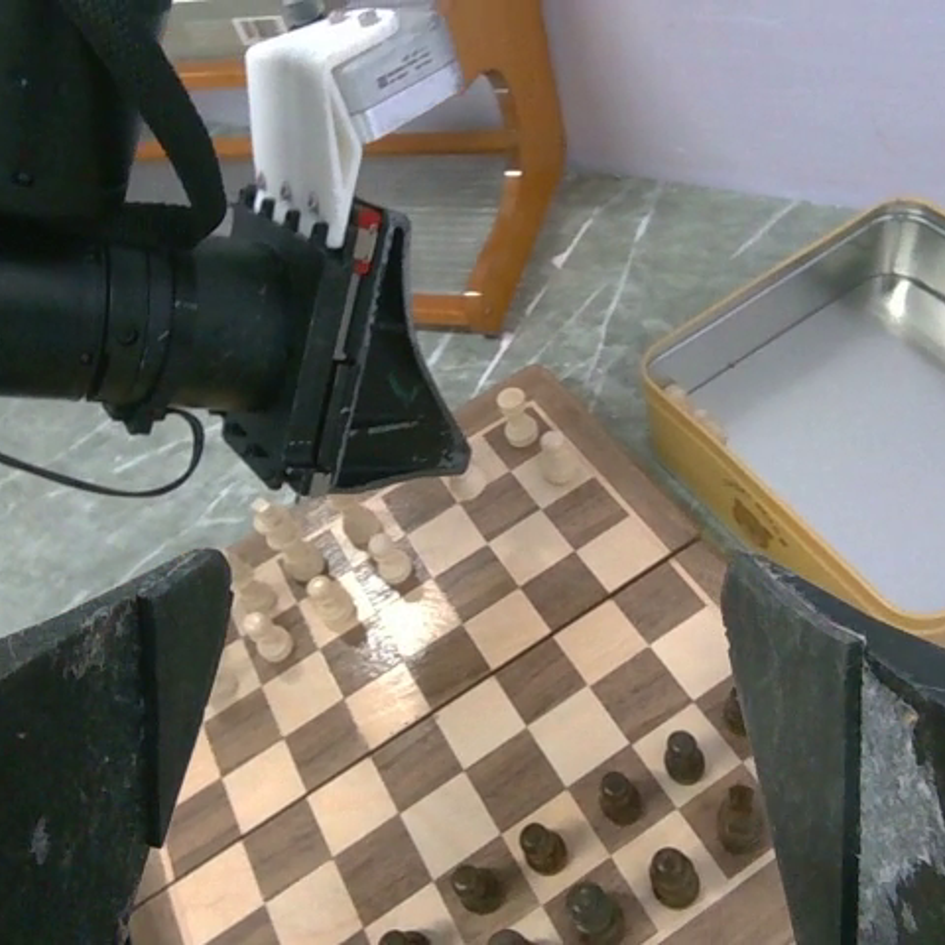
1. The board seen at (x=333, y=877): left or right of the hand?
The board seen at (x=333, y=877)? left.
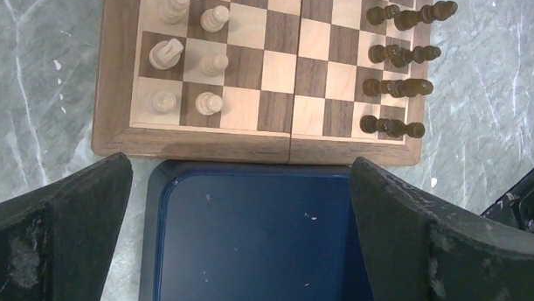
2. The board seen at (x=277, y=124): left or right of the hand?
The board seen at (x=277, y=124)? right.
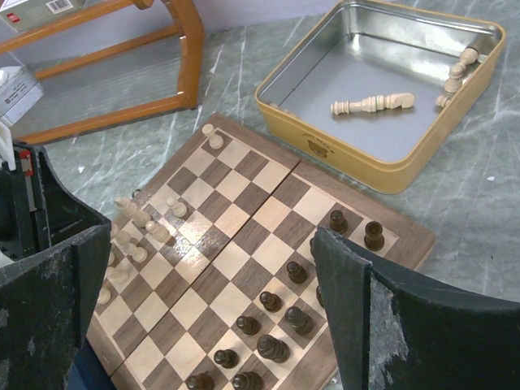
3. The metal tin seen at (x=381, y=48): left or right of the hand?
The metal tin seen at (x=381, y=48)? right.
